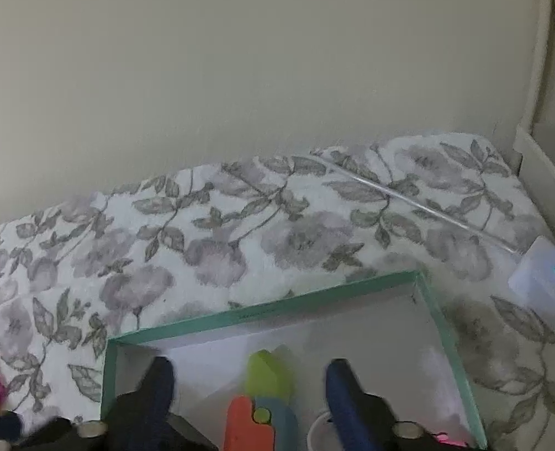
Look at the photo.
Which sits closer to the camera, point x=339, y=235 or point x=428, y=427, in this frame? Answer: point x=428, y=427
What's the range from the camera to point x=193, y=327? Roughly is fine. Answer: 222 millimetres
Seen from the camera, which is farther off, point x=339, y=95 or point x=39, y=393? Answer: point x=339, y=95
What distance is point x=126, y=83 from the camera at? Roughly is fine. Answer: 324 millimetres
